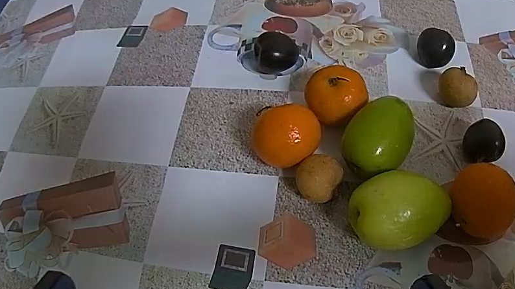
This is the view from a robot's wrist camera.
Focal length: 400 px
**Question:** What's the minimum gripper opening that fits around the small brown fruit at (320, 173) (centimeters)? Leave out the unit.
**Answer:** 2.3

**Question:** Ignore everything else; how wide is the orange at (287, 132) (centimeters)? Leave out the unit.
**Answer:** 3.7

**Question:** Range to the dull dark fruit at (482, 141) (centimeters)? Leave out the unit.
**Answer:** 19.9

